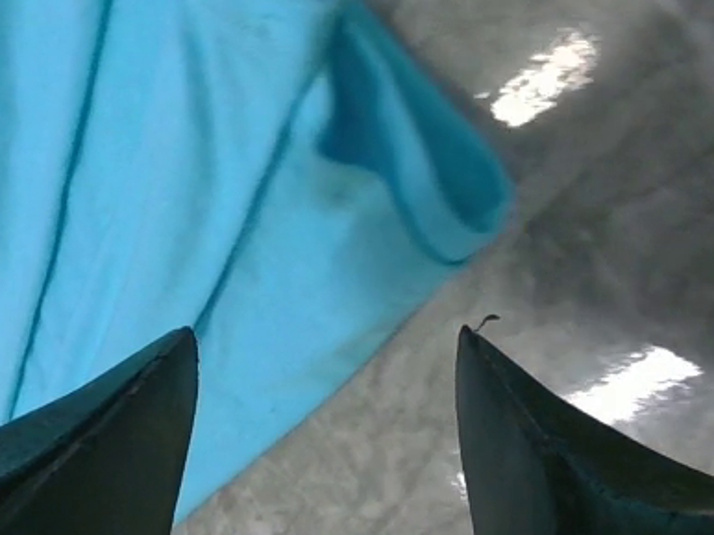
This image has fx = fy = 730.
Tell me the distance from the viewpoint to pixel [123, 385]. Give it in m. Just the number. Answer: 0.111
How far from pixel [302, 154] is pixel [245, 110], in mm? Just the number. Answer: 16
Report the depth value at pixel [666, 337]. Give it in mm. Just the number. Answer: 142
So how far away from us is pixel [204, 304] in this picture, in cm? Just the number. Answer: 20.4
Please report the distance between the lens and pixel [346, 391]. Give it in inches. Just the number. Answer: 7.9
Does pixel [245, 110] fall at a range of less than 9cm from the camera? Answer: no
